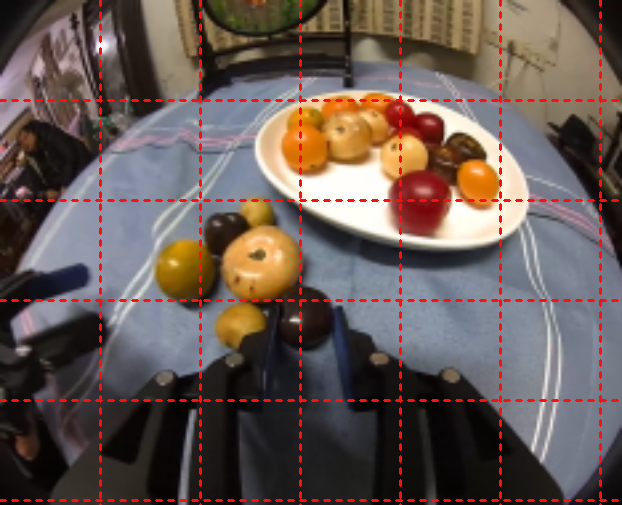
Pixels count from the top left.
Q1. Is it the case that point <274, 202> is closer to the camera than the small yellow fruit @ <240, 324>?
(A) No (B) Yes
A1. (A)

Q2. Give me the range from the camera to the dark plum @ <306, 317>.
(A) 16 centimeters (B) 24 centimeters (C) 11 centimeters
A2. (C)

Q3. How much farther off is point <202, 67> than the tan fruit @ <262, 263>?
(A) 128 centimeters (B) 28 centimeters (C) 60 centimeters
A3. (B)

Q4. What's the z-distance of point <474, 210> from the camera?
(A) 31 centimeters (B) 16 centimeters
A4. (B)

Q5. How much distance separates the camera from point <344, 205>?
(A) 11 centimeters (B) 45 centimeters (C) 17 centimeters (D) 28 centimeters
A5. (C)

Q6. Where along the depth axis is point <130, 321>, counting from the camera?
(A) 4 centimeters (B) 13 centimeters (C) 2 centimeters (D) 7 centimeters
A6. (B)

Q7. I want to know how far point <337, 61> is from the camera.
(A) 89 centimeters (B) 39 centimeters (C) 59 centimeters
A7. (B)

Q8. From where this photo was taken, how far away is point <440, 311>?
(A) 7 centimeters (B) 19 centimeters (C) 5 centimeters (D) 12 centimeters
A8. (D)

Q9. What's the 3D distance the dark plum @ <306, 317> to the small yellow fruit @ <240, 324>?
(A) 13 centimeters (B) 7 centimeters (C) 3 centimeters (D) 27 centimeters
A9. (C)

